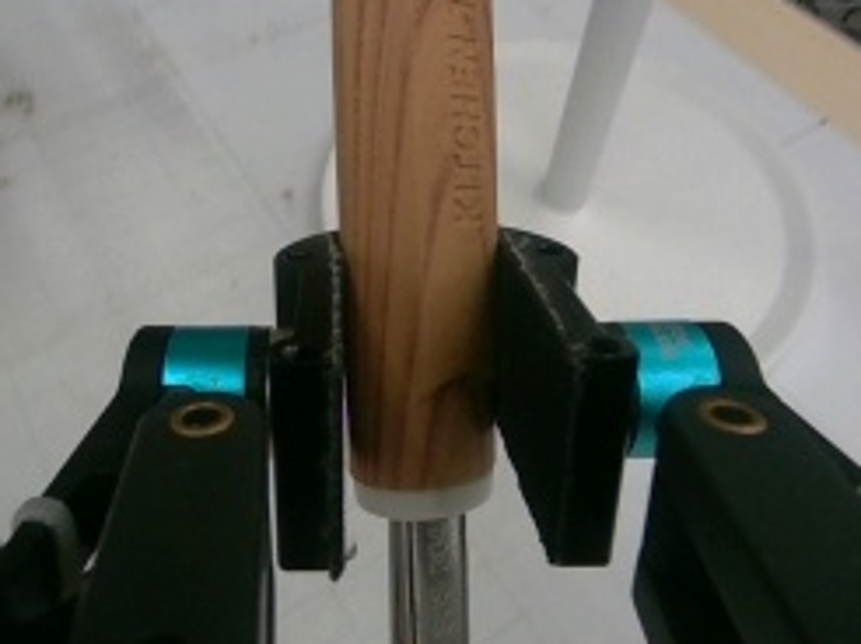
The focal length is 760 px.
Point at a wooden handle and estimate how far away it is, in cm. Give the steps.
Location: (414, 22)
Edges: (336, 172), (494, 168)
Span in pixels = sqrt((494 - 336)^2 + (172 - 168)^2) = 158 px
Actual span: about 2.1 cm
Depth = focal length * actual span / span in pixels = 760 * 2.1 / 158 = 10.1 cm
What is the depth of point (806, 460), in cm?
6.3
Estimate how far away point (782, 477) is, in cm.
6.1
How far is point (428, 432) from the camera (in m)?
0.100
